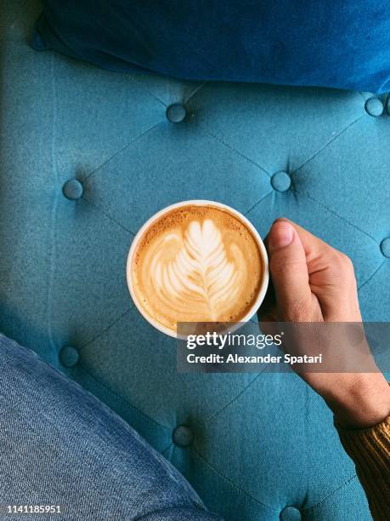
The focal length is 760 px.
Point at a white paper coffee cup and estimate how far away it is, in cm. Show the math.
Location: (197, 203)
Endpoints: (126, 267), (265, 252)
Size in pixels = sqrt((265 - 126)**2 + (267 - 252)**2) = 140 px
Physical size ~ 8.9 cm
Depth = focal length * physical size / size in pixels = 760 * 8.9 / 140 = 48.3 cm
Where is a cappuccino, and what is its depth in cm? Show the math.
Location: (195, 266)
Endpoints: (131, 280), (262, 254)
Size in pixels = sqrt((262 - 131)**2 + (280 - 254)**2) = 134 px
Physical size ~ 8.6 cm
Depth = focal length * physical size / size in pixels = 760 * 8.6 / 134 = 48.8 cm
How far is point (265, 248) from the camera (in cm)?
50.0
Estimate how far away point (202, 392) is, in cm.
57.4
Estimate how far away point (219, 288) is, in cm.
49.1
